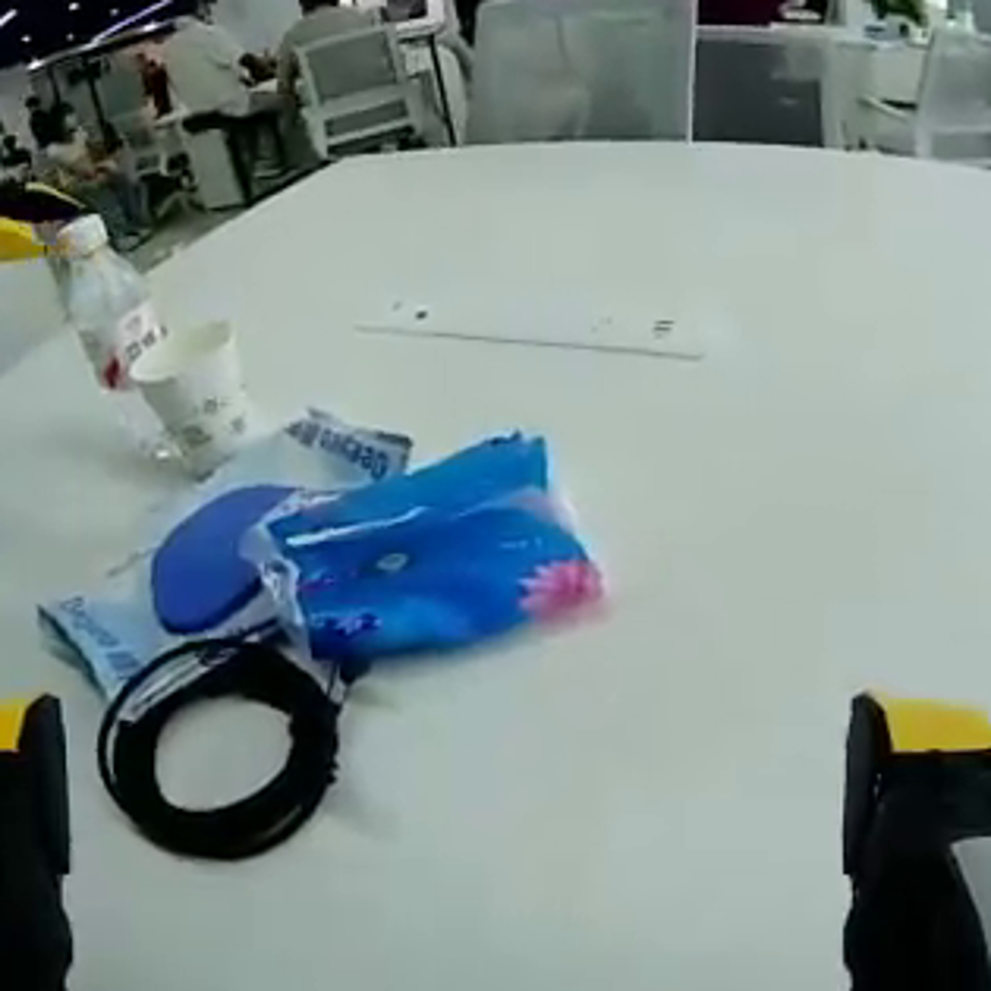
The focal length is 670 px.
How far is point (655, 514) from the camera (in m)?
0.330
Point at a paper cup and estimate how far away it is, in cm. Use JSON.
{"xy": [190, 372], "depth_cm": 39.4}
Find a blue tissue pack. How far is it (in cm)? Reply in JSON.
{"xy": [442, 555], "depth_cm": 29.6}
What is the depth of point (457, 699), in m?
0.266
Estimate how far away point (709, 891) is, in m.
0.172
